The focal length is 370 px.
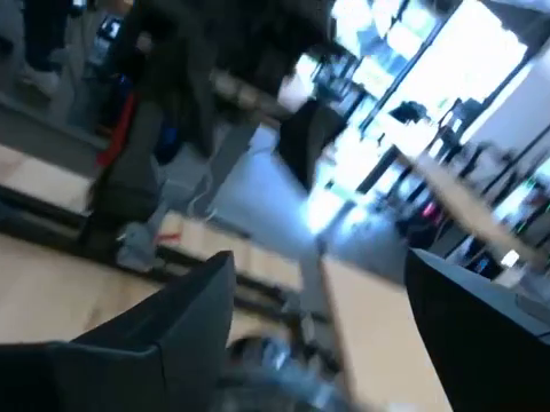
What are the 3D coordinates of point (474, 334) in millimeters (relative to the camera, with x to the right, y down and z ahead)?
(39, 25, 70)

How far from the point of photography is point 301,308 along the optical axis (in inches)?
29.87

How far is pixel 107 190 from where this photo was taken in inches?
20.17

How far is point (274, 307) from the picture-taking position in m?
0.719

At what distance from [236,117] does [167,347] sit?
0.278 meters

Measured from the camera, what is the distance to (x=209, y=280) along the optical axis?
8.4cm

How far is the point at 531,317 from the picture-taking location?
6.3 centimetres

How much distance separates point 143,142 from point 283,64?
0.982 ft

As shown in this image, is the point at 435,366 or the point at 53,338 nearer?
the point at 435,366

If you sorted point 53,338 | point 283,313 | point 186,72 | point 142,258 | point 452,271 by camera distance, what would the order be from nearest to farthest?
point 452,271
point 186,72
point 53,338
point 142,258
point 283,313

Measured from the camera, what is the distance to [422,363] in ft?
2.781

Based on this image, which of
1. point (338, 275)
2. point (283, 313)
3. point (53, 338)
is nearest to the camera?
point (53, 338)

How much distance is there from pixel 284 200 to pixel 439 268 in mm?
2900

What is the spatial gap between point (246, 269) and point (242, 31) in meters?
0.544

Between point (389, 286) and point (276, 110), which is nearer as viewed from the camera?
point (276, 110)

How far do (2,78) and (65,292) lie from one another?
2.190 metres

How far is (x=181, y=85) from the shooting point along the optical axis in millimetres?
262

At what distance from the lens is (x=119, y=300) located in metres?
0.556

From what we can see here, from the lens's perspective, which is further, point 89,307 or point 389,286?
point 389,286

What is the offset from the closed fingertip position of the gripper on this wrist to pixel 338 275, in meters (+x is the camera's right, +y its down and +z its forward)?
(0.150, 0.162, 0.856)

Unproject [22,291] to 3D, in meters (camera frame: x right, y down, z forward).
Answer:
(-0.324, 0.110, 0.493)

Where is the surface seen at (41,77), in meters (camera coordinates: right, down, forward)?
(-1.335, -0.740, 2.197)

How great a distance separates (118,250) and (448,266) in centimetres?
55.7

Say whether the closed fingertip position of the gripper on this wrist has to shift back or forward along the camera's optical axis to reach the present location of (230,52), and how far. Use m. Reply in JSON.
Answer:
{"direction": "forward", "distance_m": 0.176}

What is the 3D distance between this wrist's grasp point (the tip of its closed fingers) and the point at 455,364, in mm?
41

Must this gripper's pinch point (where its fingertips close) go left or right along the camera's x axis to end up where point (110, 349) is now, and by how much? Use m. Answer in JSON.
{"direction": "left", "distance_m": 0.042}

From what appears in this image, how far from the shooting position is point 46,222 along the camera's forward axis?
577 millimetres
